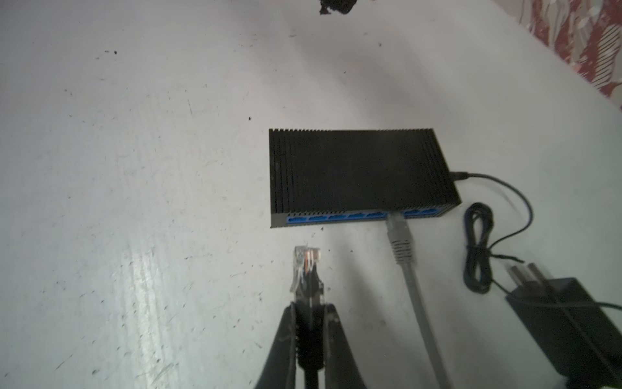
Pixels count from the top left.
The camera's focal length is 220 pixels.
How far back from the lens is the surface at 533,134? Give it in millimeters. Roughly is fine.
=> 241 millimetres
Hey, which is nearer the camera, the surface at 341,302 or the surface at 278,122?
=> The surface at 341,302
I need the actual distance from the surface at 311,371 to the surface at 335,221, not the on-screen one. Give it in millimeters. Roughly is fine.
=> 95 millimetres
